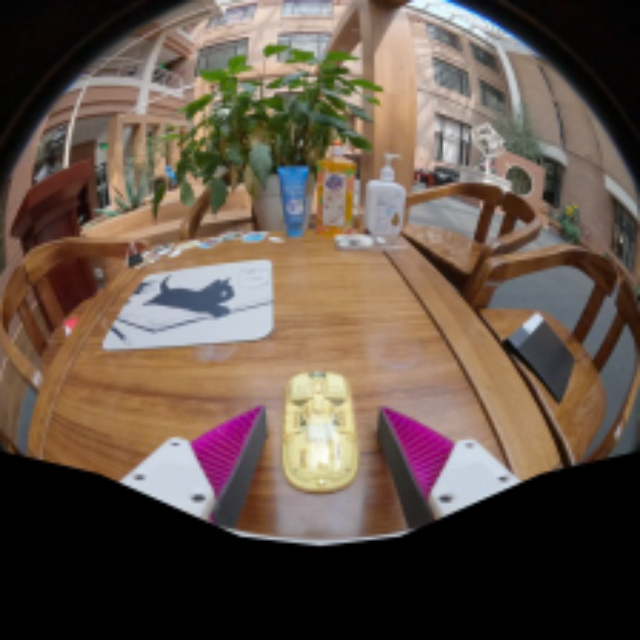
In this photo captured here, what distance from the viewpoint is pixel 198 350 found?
0.841 feet

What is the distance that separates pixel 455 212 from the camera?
3531 millimetres

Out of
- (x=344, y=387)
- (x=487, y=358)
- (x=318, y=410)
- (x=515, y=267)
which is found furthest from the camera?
(x=515, y=267)

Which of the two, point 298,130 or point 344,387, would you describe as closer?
point 344,387

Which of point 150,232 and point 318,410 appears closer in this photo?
point 318,410

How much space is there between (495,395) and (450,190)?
4.391 ft

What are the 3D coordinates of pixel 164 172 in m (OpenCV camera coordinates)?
(-3.787, -3.553, 4.343)

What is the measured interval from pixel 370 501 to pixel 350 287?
28.5 cm

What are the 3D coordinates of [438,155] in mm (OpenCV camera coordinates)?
(3542, -4900, 5638)

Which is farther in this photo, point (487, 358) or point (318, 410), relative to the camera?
point (487, 358)

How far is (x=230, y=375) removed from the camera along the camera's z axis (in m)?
0.23

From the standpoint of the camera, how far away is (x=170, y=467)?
75mm

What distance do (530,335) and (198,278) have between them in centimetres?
78.4

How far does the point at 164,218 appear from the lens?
5.591 feet

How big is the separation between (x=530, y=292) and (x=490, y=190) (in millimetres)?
1093

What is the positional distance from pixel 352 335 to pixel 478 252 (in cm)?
105.6

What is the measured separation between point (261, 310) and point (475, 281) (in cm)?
59.8

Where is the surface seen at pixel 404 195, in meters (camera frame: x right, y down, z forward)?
(0.185, -0.272, 0.481)

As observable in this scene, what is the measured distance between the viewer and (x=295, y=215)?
1.665ft

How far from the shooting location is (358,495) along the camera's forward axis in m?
0.14

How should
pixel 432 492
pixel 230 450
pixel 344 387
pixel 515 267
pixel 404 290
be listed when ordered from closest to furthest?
pixel 432 492
pixel 230 450
pixel 344 387
pixel 404 290
pixel 515 267

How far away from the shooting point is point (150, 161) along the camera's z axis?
371.0 cm

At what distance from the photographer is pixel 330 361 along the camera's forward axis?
0.25 metres
